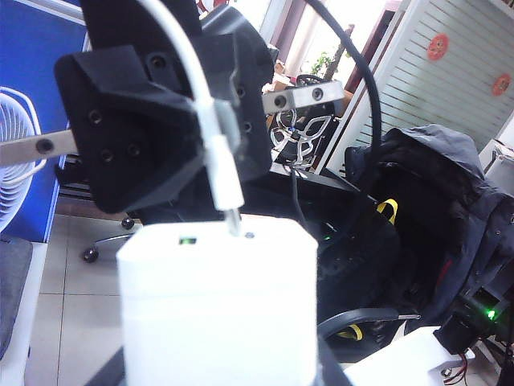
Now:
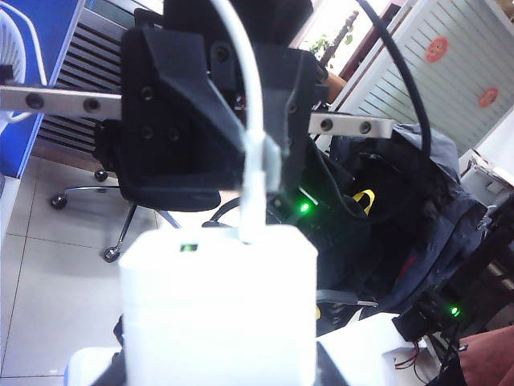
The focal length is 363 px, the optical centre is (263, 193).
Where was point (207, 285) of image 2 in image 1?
moved
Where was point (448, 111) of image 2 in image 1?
[462, 105]
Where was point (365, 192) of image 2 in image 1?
[387, 202]
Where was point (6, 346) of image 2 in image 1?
out of view
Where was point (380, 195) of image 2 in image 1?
[402, 202]
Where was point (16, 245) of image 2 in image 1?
[54, 304]
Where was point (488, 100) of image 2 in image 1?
[501, 87]
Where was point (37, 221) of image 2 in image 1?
[72, 277]
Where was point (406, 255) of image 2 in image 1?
[442, 260]
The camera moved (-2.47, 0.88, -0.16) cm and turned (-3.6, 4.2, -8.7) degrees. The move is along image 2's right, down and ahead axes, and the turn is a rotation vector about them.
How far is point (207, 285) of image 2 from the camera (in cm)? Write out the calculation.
Same point in image 1: it moved, so can't triangulate
Depth ≈ 7.7 cm
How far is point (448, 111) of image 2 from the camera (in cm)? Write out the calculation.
Same point in image 1: (462, 105)
Lens distortion: small
Corrected for the turn = (462, 105) rotated by (3.6, -4.2, 8.7) degrees = (444, 113)
Shift in x = 444 - 448 = -4 px, too small to triangulate
Depth ≈ 169.7 cm
